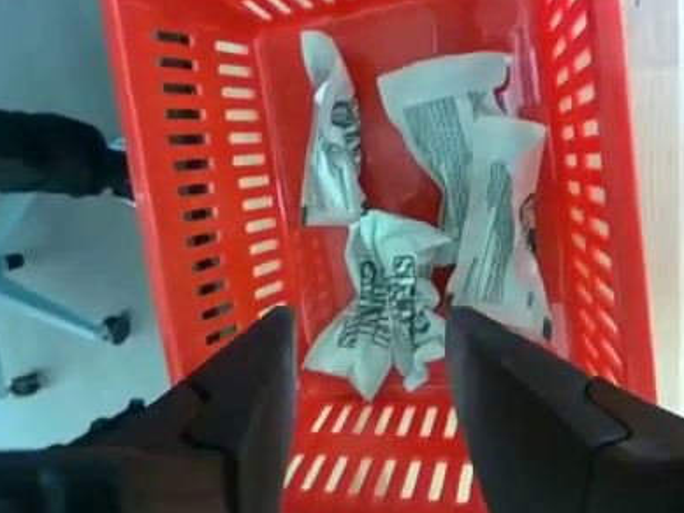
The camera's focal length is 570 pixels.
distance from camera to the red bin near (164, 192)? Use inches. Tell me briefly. Maybe 5.8in.
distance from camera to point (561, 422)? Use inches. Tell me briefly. Maybe 2.7in.
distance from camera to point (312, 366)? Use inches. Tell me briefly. Maybe 7.3in.
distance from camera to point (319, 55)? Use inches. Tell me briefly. Maybe 6.7in.
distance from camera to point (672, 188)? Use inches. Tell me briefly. Maybe 6.0in.
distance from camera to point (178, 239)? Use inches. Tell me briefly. Maybe 6.0in.
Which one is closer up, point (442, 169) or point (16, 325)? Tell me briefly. Should be point (442, 169).
